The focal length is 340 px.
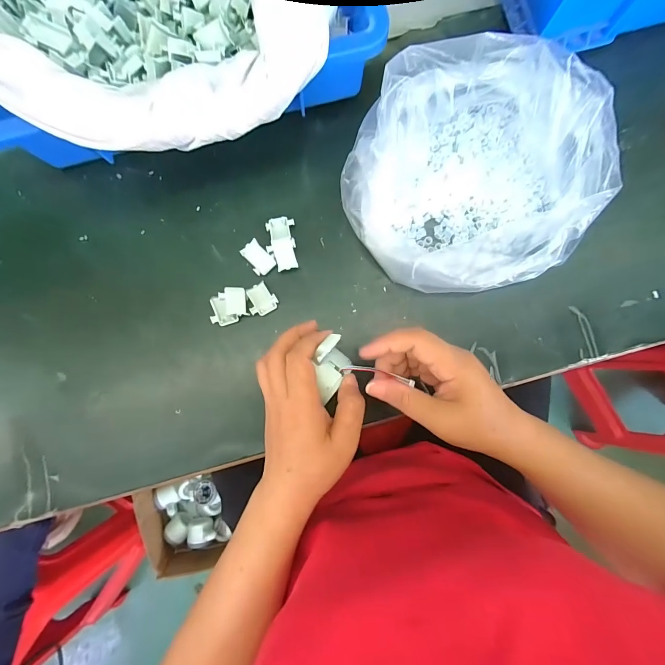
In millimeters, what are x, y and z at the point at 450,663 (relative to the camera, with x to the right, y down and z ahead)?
(58, 161, 167)

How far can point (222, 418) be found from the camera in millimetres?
346

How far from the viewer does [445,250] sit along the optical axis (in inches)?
13.87

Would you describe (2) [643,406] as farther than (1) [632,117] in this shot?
Yes

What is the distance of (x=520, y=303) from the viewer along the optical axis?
1.198 feet

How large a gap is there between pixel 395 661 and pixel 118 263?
401 mm

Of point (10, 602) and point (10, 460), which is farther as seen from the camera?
point (10, 602)

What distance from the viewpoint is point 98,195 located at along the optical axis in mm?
371

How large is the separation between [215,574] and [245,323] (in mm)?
224

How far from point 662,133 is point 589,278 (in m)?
0.179

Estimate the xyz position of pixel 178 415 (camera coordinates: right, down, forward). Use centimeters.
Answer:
(-15.6, 8.4, 34.8)

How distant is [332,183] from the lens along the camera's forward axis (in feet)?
1.230

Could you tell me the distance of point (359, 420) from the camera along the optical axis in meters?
0.277

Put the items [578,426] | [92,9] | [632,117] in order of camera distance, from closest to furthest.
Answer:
[92,9] < [632,117] < [578,426]

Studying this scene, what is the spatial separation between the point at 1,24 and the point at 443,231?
16.33 inches

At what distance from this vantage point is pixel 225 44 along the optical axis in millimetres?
293

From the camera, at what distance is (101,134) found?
0.281m

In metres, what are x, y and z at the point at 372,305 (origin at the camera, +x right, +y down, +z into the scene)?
(0.042, -0.028, 0.360)

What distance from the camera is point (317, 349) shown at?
28.2 cm

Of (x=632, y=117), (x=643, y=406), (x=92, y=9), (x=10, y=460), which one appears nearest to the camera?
(x=92, y=9)

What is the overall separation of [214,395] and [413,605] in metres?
0.247

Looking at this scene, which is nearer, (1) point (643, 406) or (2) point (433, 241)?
(2) point (433, 241)

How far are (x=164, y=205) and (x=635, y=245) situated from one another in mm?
517
